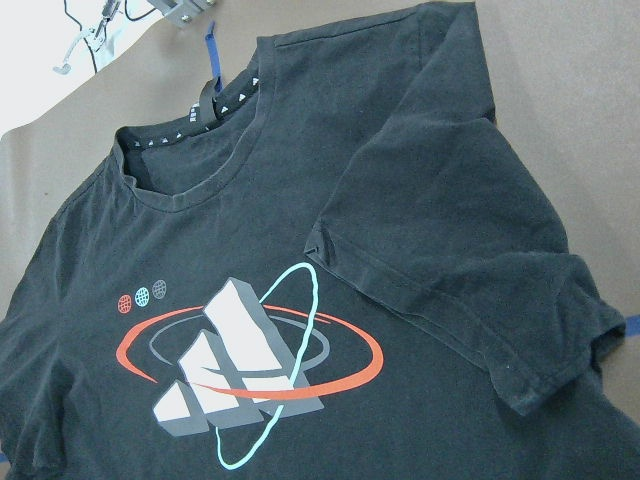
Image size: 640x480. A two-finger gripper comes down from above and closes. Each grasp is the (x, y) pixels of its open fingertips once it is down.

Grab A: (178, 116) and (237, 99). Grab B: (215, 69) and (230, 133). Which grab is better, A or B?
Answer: A

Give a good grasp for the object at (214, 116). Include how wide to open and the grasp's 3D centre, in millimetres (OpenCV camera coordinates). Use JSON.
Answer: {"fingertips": [[204, 75], [212, 143]], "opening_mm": 74, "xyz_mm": [-104, -120, 428]}

